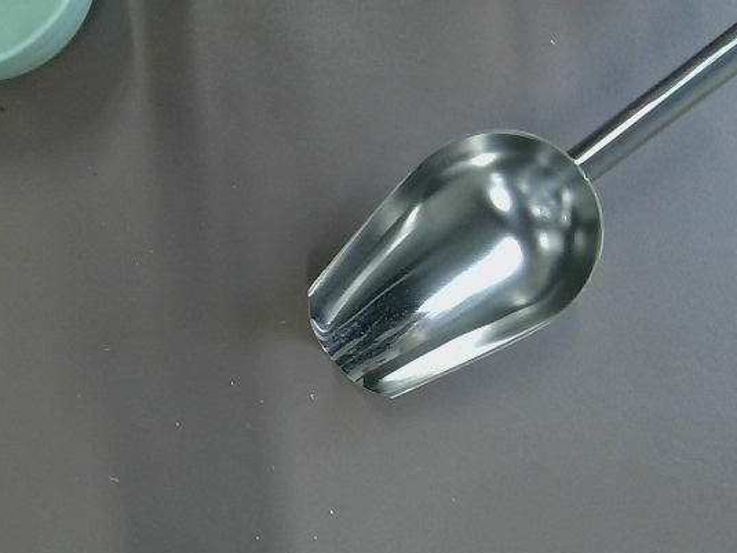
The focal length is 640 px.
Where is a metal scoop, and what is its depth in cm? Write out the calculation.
Position in the image: (462, 264)
Edges: (503, 131), (579, 294)
Apparent size = √((579 − 503)² + (294 − 131)²) = 180 px
Real size ≈ 8.3 cm
Distance from the camera = focal length × real size / apparent size = 640 × 8.3 / 180 = 29.5 cm
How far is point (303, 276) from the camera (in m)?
0.34
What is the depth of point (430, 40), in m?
0.34
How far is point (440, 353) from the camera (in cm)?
31.6
